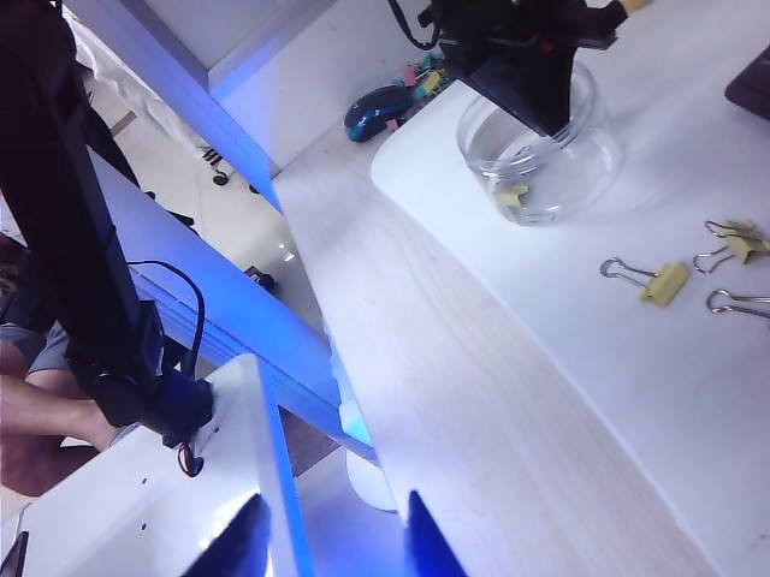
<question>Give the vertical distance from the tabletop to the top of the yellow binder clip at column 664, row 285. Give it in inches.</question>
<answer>Its top is 2.7 in up.</answer>
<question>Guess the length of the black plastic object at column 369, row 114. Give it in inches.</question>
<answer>That's around 3.8 in.</answer>
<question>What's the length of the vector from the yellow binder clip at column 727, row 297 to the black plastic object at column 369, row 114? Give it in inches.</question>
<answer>The distance is about 19.8 in.</answer>
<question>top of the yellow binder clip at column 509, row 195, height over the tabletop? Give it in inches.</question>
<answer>Its top is 3.1 in up.</answer>
